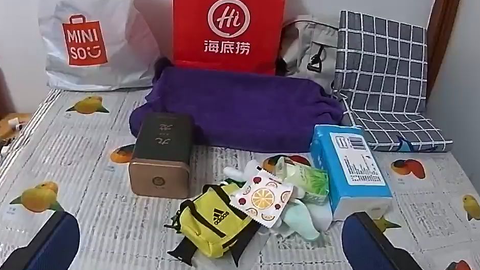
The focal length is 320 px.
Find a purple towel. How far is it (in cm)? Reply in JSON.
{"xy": [243, 111], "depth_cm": 61.3}
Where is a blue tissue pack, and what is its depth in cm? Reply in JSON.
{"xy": [340, 151], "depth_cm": 44.9}
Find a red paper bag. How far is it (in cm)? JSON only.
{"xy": [229, 3], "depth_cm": 59.5}
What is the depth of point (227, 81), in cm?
67.0
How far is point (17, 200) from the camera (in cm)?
39.1
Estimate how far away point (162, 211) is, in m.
0.415
